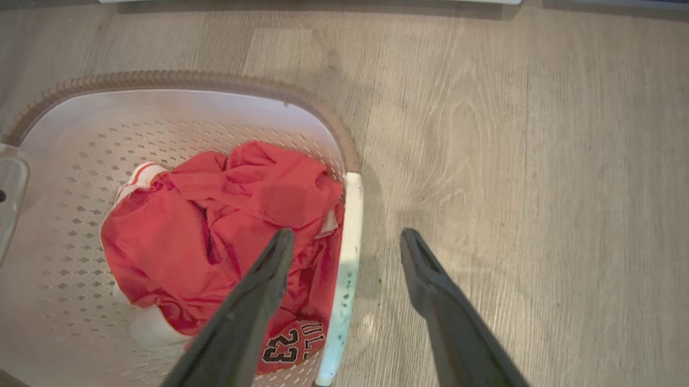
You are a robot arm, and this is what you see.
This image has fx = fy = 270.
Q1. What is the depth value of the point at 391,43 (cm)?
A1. Approx. 34.5 cm.

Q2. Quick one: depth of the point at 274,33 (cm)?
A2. Approx. 37.0 cm.

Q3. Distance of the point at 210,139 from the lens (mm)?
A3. Approx. 249 mm.

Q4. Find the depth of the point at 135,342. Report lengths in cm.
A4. Approx. 24.5 cm.

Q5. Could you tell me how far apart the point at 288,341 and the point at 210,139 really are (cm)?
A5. Approx. 19.9 cm.

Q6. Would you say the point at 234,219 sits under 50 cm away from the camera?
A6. Yes.

